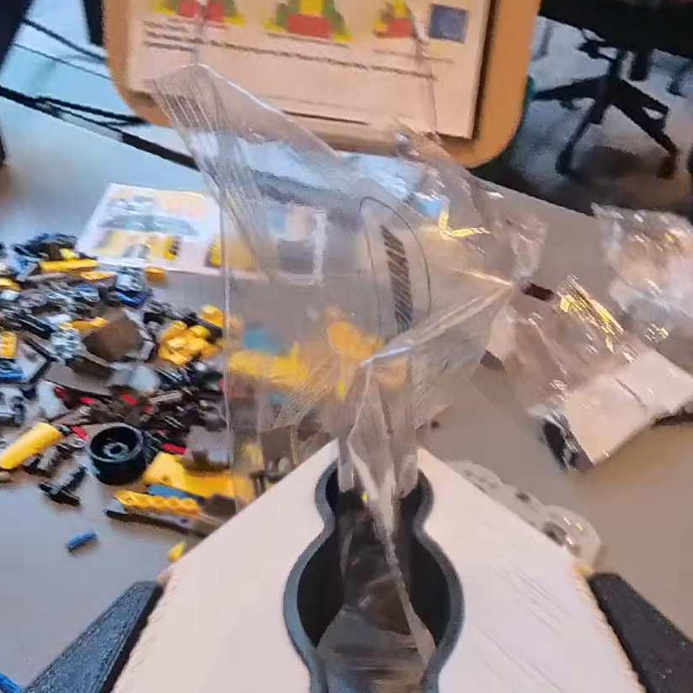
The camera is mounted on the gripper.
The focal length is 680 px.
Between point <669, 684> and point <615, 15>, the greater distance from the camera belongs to point <615, 15>.
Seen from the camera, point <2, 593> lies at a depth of 32 cm.
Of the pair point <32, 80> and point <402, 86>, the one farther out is point <32, 80>.
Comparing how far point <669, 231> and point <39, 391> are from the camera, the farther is point <669, 231>.
